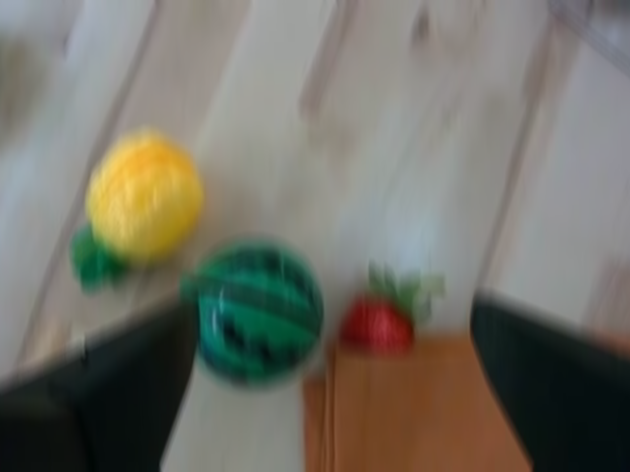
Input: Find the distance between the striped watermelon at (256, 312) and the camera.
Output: 6.5 in.
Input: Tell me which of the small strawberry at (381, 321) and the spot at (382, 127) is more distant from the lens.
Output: The spot at (382, 127).
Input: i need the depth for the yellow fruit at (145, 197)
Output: 7.0 in.
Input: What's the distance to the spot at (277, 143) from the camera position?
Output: 8.9 in.
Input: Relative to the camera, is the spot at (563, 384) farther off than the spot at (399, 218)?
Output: No.
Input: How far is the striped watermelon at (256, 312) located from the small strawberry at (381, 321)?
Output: 2.3 in.
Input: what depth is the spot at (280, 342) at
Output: 6.5 in.
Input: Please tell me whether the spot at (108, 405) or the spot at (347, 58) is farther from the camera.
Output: The spot at (347, 58).
